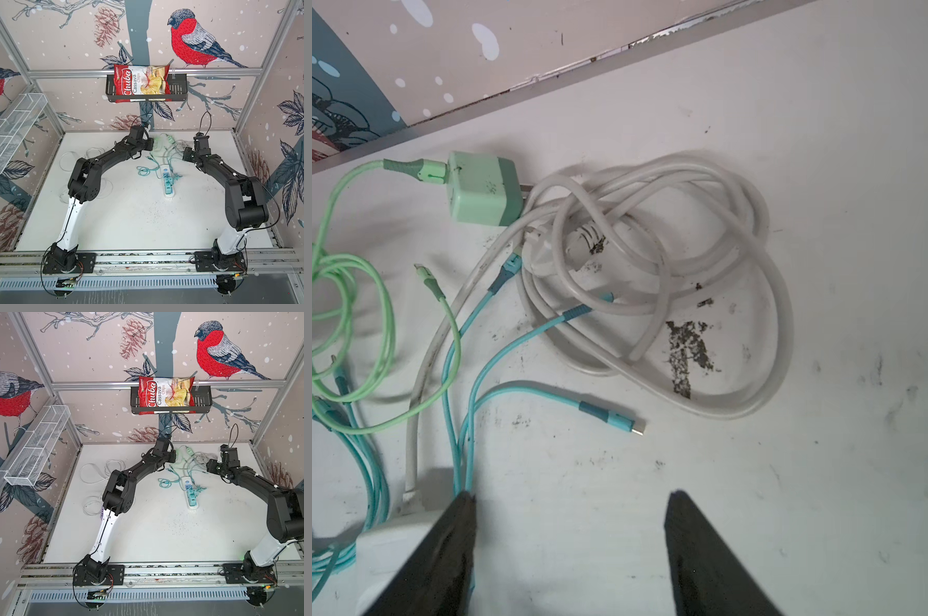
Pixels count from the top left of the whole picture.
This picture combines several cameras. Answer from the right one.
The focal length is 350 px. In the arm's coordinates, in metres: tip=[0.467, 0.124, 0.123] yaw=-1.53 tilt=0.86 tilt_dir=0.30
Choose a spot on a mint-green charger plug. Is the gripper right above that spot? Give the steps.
Mint-green charger plug: at (485, 186)
Going straight down, the gripper lands at: (624, 476)
Error right in the picture: about -0.081 m
Error up in the picture: about 0.172 m
Picture right, in the arm's axes = (cos(yaw), sin(yaw)) = (cos(-1.53), sin(-1.53)) = (0.041, -0.999)
Picture up, in the arm's axes = (-sin(yaw), cos(yaw)) = (0.999, 0.041)
Move = error right * picture right + error up * picture up = -0.081 * (0.041, -0.999) + 0.172 * (0.999, 0.041) = (0.169, 0.088) m
Target = tip + move = (0.467, 0.124) + (0.169, 0.088) = (0.636, 0.212) m
Distance to move = sqrt(0.169^2 + 0.088^2) = 0.191 m
Lined up (within 0.02 m)? 0.191 >= 0.02, so no
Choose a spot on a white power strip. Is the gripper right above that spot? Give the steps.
White power strip: at (397, 535)
Going straight down, the gripper lands at: (624, 476)
Error right in the picture: about -0.119 m
Error up in the picture: about -0.027 m
Picture right, in the arm's axes = (cos(yaw), sin(yaw)) = (cos(-1.53), sin(-1.53)) = (0.041, -0.999)
Picture up, in the arm's axes = (-sin(yaw), cos(yaw)) = (0.999, 0.041)
Move = error right * picture right + error up * picture up = -0.119 * (0.041, -0.999) + (-0.027) * (0.999, 0.041) = (-0.032, 0.118) m
Target = tip + move = (0.467, 0.124) + (-0.032, 0.118) = (0.435, 0.242) m
Distance to move = sqrt((-0.032)^2 + 0.118^2) = 0.122 m
Lined up (within 0.02 m)? 0.122 >= 0.02, so no
